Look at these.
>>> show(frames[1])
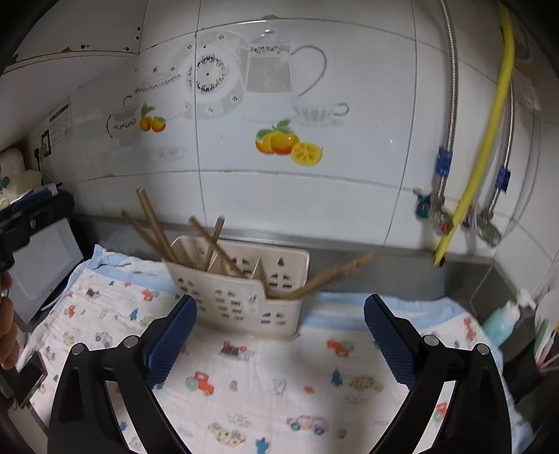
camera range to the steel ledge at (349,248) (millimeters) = 355
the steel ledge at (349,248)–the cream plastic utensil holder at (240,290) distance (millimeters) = 199
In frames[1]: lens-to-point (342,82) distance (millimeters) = 229
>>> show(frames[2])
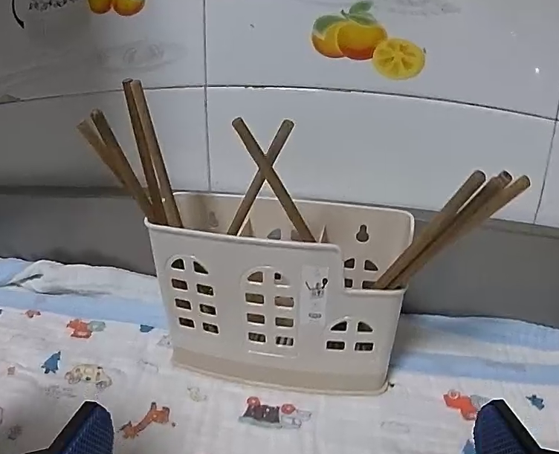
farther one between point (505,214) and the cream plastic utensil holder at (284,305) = point (505,214)
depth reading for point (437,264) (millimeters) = 429
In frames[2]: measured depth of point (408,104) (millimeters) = 392
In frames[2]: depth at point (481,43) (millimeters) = 354
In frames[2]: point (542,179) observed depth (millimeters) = 391
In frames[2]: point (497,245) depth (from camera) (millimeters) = 406
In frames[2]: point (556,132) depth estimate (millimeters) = 369
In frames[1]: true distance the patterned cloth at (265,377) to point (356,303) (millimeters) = 219
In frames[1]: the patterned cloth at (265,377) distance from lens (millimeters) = 266
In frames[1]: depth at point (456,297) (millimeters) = 365
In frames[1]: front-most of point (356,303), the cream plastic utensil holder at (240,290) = cream plastic utensil holder at (240,290)
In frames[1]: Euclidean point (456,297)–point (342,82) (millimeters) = 506
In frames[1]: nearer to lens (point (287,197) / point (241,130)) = point (241,130)
